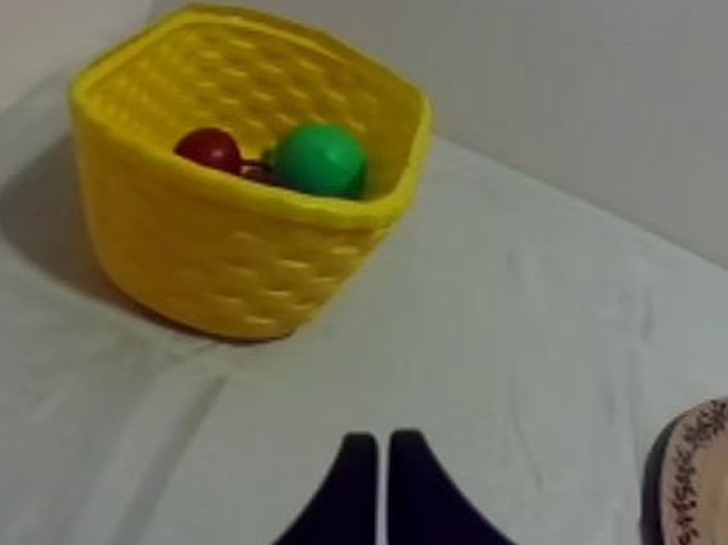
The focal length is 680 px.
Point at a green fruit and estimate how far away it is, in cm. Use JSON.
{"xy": [316, 157], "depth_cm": 42.4}
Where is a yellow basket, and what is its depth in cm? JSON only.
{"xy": [227, 249], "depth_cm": 30.4}
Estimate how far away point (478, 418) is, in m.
0.38
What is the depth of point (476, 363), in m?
0.42
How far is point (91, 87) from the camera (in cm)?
31.0
